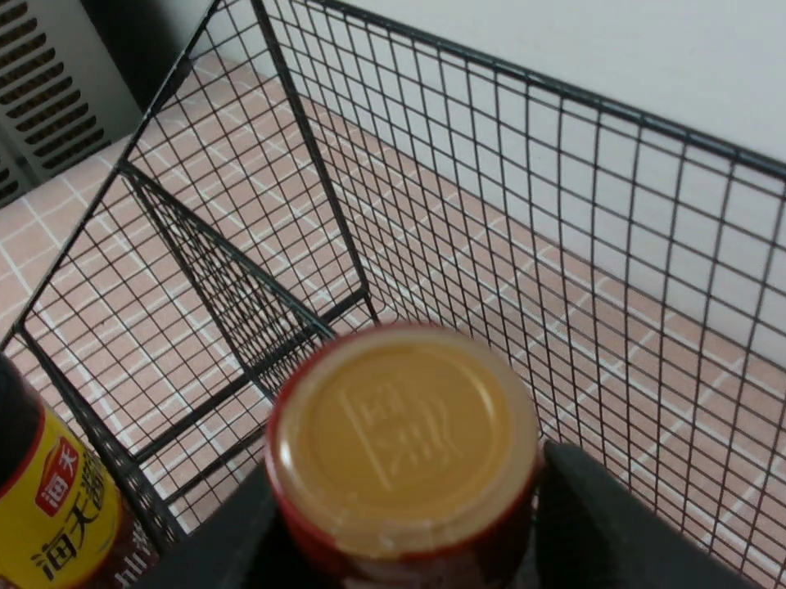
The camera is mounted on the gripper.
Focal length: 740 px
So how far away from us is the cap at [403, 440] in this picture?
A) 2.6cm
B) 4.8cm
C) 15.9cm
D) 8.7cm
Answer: D) 8.7cm
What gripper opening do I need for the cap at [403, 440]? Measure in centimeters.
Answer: 3.2cm
